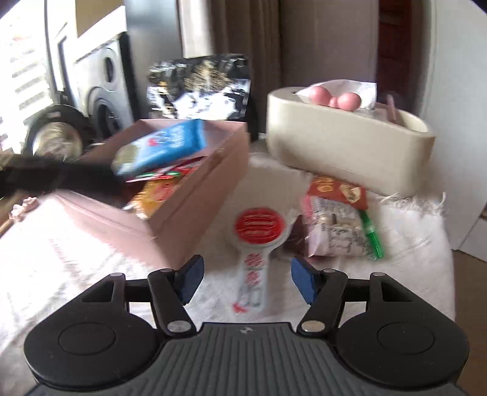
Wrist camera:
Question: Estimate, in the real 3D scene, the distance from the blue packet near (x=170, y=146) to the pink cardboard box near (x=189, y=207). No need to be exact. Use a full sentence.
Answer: From the blue packet to the pink cardboard box it is 0.10 meters.

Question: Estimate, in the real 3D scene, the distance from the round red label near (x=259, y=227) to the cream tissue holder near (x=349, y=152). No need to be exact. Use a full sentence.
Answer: From the round red label to the cream tissue holder it is 0.15 meters.

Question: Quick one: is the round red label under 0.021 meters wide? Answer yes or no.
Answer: no

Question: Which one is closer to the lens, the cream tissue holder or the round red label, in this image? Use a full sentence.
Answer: From the camera's viewpoint, the closer of the cream tissue holder and the round red label is the round red label.

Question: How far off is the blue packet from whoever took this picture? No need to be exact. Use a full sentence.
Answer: The z-distance from the camera to the blue packet is 0.25 meters.

